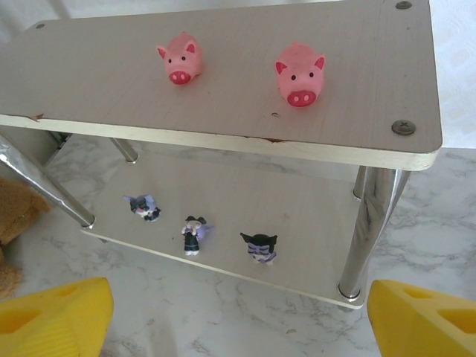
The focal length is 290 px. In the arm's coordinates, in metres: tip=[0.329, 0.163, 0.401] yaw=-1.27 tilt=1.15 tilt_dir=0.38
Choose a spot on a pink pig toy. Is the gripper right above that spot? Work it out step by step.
Pink pig toy: pixel (300, 66)
Where the gripper would land: (255, 324)
Error right in the picture: about 0.037 m
Error up in the picture: about 0.140 m
Picture right, in the arm's axes = (cos(yaw), sin(yaw)) = (cos(-1.27), sin(-1.27)) = (0.296, -0.955)
Picture up, in the arm's axes = (-sin(yaw), cos(yaw)) = (0.955, 0.296)
Move = error right * picture right + error up * picture up = 0.037 * (0.296, -0.955) + 0.140 * (0.955, 0.296) = (0.145, 0.006) m
New position = tip + move = (0.329, 0.163) + (0.145, 0.006) = (0.474, 0.169) m
Distance to move = sqrt(0.145^2 + 0.006^2) = 0.145 m
Lined up (within 0.02 m)? 0.145 >= 0.02, so no
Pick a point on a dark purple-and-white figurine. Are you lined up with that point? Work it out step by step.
Dark purple-and-white figurine: pixel (195, 230)
Where the gripper would land: (255, 324)
Error right in the picture: about -0.119 m
Error up in the picture: about 0.201 m
Picture right, in the arm's axes = (cos(yaw), sin(yaw)) = (cos(-1.27), sin(-1.27)) = (0.296, -0.955)
Picture up, in the arm's axes = (-sin(yaw), cos(yaw)) = (0.955, 0.296)
Move = error right * picture right + error up * picture up = -0.119 * (0.296, -0.955) + 0.201 * (0.955, 0.296) = (0.157, 0.173) m
New position = tip + move = (0.329, 0.163) + (0.157, 0.173) = (0.486, 0.336) m
Distance to move = sqrt(0.157^2 + 0.173^2) = 0.234 m
Lined up (within 0.02 m)? 0.234 >= 0.02, so no
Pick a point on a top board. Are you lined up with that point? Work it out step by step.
Top board: pixel (85, 76)
Where the gripper would land: (255, 324)
Error right in the picture: about -0.163 m
Error up in the picture: about 0.236 m
Picture right, in the arm's axes = (cos(yaw), sin(yaw)) = (cos(-1.27), sin(-1.27)) = (0.296, -0.955)
Picture up, in the arm's axes = (-sin(yaw), cos(yaw)) = (0.955, 0.296)
Move = error right * picture right + error up * picture up = -0.163 * (0.296, -0.955) + 0.236 * (0.955, 0.296) = (0.177, 0.226) m
New position = tip + move = (0.329, 0.163) + (0.177, 0.226) = (0.506, 0.389) m
Distance to move = sqrt(0.177^2 + 0.226^2) = 0.287 m
Lined up (within 0.02 m)? 0.287 >= 0.02, so no
